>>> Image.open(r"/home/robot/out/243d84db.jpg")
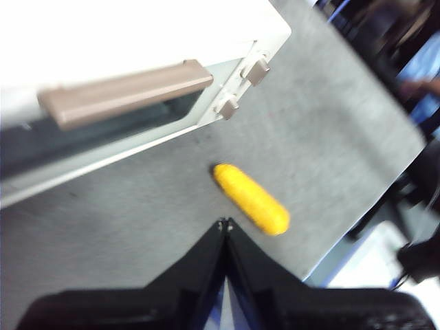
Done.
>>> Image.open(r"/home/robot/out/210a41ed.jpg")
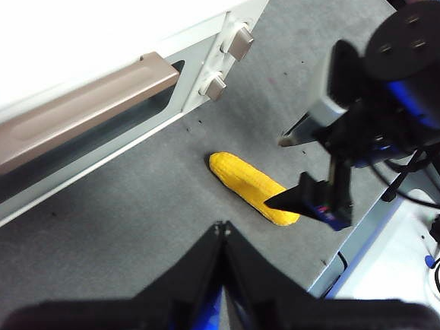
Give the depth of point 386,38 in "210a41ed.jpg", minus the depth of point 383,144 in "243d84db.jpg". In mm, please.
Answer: -490mm
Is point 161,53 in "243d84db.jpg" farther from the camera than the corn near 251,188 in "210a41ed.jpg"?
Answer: No
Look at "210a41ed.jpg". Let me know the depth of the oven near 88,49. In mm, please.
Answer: 222mm
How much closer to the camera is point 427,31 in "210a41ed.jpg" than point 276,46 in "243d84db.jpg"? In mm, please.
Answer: 152mm
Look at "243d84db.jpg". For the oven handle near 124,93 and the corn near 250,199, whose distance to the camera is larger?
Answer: The corn
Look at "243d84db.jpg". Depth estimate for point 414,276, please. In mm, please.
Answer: 525mm
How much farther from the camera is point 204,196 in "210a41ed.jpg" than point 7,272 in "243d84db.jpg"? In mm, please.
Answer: 131mm
